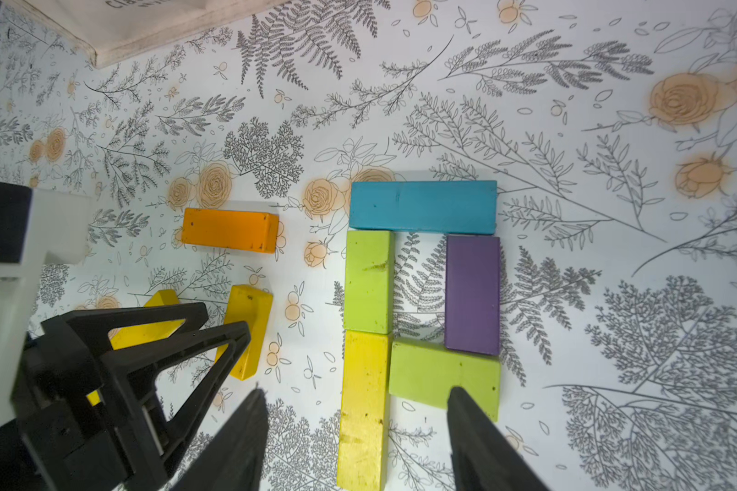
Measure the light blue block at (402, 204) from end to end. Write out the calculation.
True size ≈ 8.7 cm
Edge pixels: (350, 203), (495, 208)
Size in pixels = √((495 − 350)² + (208 − 203)²) = 145 px
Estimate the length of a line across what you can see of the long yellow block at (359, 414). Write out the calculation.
True size ≈ 2.9 cm
Edge pixels: (341, 413), (387, 416)
Size in pixels = √((387 − 341)² + (416 − 413)²) = 46 px
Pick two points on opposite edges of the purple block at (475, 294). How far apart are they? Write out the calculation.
True size ≈ 2.8 cm
Edge pixels: (446, 294), (499, 295)
Size in pixels = √((499 − 446)² + (295 − 294)²) = 53 px
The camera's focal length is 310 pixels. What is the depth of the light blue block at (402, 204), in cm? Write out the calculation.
Depth = focal length × true size / size in pixels = 310 × 8.7 / 145 = 18.6 cm
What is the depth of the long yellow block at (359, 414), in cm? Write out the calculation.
Depth = focal length × true size / size in pixels = 310 × 2.9 / 46 = 19.5 cm
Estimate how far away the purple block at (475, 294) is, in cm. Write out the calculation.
Depth = focal length × true size / size in pixels = 310 × 2.8 / 53 = 16.4 cm
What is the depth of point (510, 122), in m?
0.189
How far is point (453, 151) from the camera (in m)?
0.200
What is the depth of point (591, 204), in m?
0.170
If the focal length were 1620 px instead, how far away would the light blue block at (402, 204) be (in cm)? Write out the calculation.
Depth = focal length × true size / size in pixels = 1620 × 8.7 / 145 = 97.2 cm
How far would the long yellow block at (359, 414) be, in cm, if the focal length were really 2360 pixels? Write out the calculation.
Depth = focal length × true size / size in pixels = 2360 × 2.9 / 46 = 148.8 cm
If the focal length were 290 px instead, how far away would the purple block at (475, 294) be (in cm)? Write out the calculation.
Depth = focal length × true size / size in pixels = 290 × 2.8 / 53 = 15.3 cm
